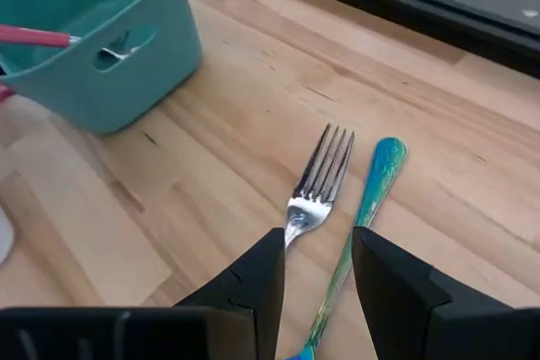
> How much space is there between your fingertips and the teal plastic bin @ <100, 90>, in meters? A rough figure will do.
0.20
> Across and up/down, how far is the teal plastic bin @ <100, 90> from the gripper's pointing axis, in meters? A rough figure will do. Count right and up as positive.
[-0.14, 0.04]
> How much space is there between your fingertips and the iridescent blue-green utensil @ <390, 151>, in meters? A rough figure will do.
0.12
